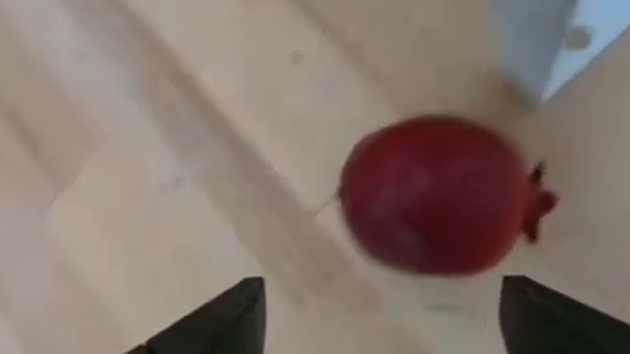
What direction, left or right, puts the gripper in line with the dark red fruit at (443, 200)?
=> Right
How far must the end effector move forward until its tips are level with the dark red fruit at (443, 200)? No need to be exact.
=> 2 centimeters
